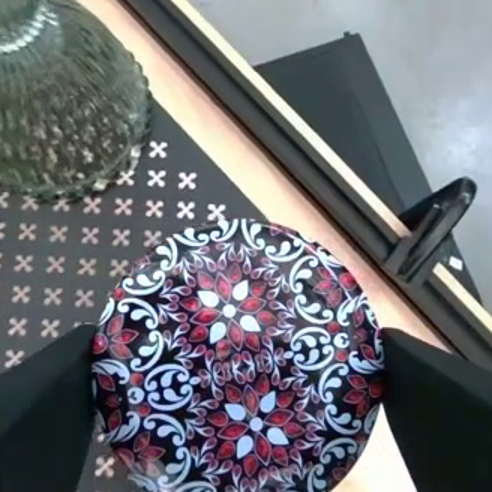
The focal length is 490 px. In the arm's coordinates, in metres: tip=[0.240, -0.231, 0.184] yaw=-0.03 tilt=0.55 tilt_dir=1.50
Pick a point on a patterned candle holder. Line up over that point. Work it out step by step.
Patterned candle holder: pixel (54, 92)
Where the gripper would land: (244, 349)
Gap right in the image ≈ -0.050 m
Gap up in the image ≈ 0.072 m
Image right, in the arm's axes = (cos(yaw), sin(yaw)) = (cos(-0.03), sin(-0.03)) = (1.000, -0.030)
Image up, in the arm's axes = (-sin(yaw), cos(yaw)) = (0.030, 1.000)
Move = gap right × image right + gap up × image up = -0.050 × (1.000, -0.030) + 0.072 × (0.030, 1.000) = (-0.048, 0.073) m
Goal = tip + move = (0.240, -0.231) + (-0.048, 0.073) = (0.192, -0.158) m
Length of the move = √((-0.048)² + 0.073²) = 0.087 m
Lined up already (within 0.02 m)? 0.087 ≥ 0.02, so no
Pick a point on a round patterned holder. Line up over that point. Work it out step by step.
Round patterned holder: pixel (237, 351)
Where the gripper would land: (244, 349)
Gap right in the image ≈ -0.003 m
Gap up in the image ≈ -0.001 m
Image right, in the arm's axes = (cos(yaw), sin(yaw)) = (cos(-0.03), sin(-0.03)) = (1.000, -0.030)
Image up, in the arm's axes = (-sin(yaw), cos(yaw)) = (0.030, 1.000)
Move = gap right × image right + gap up × image up = -0.003 × (1.000, -0.030) + (-0.001) × (0.030, 1.000) = (-0.003, -0.001) m
Goal = tip + move = (0.240, -0.231) + (-0.003, -0.001) = (0.237, -0.232) m
Length of the move = √((-0.003)² + (-0.001)²) = 0.003 m
Lined up already (within 0.02 m)? 0.003 < 0.02, so yes
